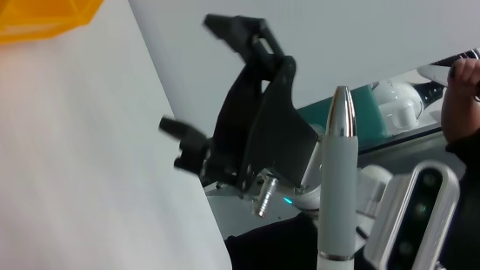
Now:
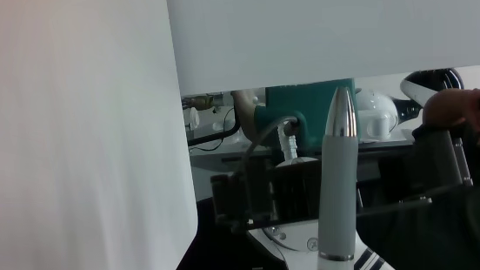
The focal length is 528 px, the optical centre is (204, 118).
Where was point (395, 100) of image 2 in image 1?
[415, 85]
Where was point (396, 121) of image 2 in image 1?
[422, 106]
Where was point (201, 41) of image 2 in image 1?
[195, 89]
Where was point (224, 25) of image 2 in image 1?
[213, 69]
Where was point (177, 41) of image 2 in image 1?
[173, 94]
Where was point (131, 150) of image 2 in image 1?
[143, 216]
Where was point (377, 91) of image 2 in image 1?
[395, 81]
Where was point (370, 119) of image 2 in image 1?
[394, 111]
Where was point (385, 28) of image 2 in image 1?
[367, 38]
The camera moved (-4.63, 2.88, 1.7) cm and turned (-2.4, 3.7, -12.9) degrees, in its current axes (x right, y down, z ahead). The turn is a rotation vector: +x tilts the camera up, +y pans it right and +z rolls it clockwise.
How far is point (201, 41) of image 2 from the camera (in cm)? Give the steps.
In image 1: (195, 89)
Lens distortion: small
Without the rotation = (195, 89) rotated by (2.4, -3.7, 12.9) degrees = (170, 62)
Shift in x = 170 - 201 = -31 px
Pixels from centre = 170 - 204 = -34 px
Depth = (focal length * move right - pixels from centre * move ahead) / shift = (528 * (-4.63) - (-34) * 1.7) / (-31) = (-2444.64 - (-57.8)) / (-31) = -2386.84 / (-31) = 77.0 cm
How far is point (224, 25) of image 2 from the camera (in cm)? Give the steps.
In image 1: (213, 69)
Lens distortion: small
Without the rotation = (213, 69) rotated by (2.4, -3.7, 12.9) degrees = (192, 46)
Shift in x = 192 - 224 = -32 px
Pixels from centre = 192 - 204 = -12 px
Depth = (focal length * move right - pixels from centre * move ahead) / shift = (528 * (-4.63) - (-12) * 1.7) / (-32) = (-2444.64 - (-20.4)) / (-32) = -2424.24 / (-32) = 75.8 cm
